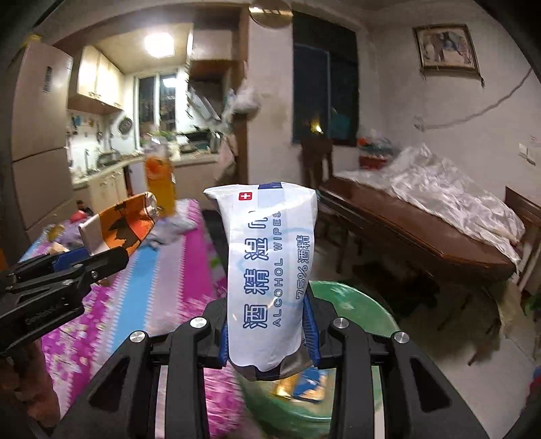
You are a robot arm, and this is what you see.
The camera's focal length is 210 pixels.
How far does the camera sit from the white alcohol wipes packet at pixel (271, 270)?
(1) 92 mm (2) 154 mm
1
Measure how far the spot at pixel (288, 197) and the white alcohol wipes packet at pixel (271, 270) are from each other.
(1) 25 mm (2) 107 mm (3) 66 mm (4) 40 mm
4
So how far away from us is the green-lined trash bin at pixel (352, 311) in this picture?
(1) 1086 mm (2) 332 mm (3) 600 mm (4) 183 mm
2
Guess how far the dark wooden table at pixel (423, 233) is from the lens.
(1) 125 mm (2) 247 mm (3) 488 mm (4) 64 mm
3
the depth at the spot at pixel (424, 105)?
(1) 1164 mm (2) 665 mm (3) 3562 mm (4) 2036 mm
1
